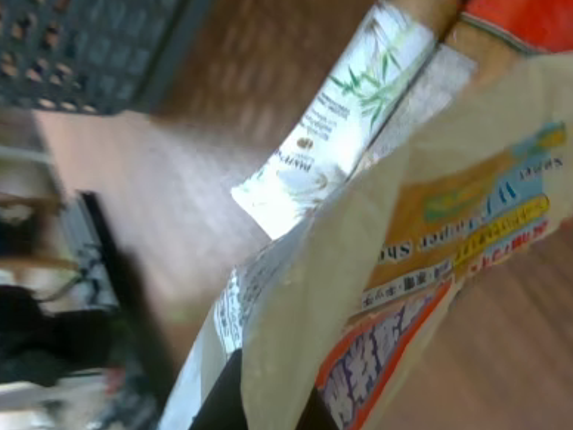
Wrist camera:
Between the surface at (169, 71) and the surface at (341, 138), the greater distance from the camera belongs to the surface at (169, 71).
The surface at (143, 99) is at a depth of 505 millimetres.
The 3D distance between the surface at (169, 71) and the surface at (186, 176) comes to 117 millimetres.
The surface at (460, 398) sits 309 millimetres from the camera.
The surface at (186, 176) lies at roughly 488 millimetres from the camera.
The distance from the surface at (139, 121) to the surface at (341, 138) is 306 millimetres.
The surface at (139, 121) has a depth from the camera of 549 millimetres.
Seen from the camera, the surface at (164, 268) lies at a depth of 502 millimetres.
